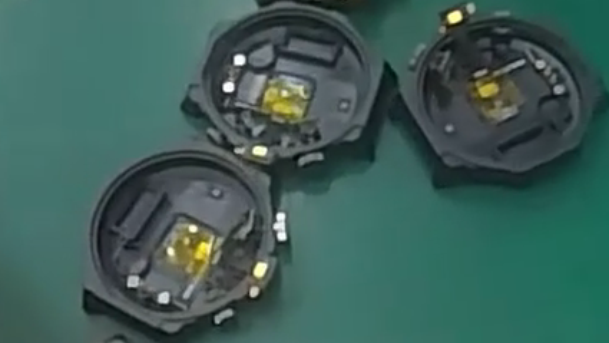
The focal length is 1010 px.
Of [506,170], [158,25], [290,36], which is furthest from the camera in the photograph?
[158,25]

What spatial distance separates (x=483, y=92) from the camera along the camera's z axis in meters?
0.28

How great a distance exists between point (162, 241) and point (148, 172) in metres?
0.02

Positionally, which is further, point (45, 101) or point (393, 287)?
point (45, 101)

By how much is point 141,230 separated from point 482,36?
0.11 meters

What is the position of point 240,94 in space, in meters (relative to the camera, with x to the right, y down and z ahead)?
(-0.018, -0.022, 0.286)

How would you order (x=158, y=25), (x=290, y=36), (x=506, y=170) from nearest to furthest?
1. (x=506, y=170)
2. (x=290, y=36)
3. (x=158, y=25)

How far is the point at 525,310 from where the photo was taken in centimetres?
27.2

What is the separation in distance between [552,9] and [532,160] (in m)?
0.06

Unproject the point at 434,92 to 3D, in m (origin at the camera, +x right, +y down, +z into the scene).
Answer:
(0.036, -0.022, 0.279)

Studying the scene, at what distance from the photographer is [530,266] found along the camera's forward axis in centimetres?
27.1

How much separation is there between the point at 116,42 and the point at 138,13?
3.2 cm

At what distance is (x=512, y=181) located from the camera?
10.47 inches

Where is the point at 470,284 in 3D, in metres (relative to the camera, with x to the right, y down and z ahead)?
(0.045, 0.031, 0.273)

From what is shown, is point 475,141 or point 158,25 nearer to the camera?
point 475,141

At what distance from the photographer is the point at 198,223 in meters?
0.27

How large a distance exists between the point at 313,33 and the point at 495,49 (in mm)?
52

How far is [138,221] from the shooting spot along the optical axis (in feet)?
0.87

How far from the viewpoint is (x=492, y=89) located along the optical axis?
279 millimetres

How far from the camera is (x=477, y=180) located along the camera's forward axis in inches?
10.45

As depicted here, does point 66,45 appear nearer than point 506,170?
No

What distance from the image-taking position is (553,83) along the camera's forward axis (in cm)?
27.8

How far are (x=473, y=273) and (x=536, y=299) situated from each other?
1.8 cm
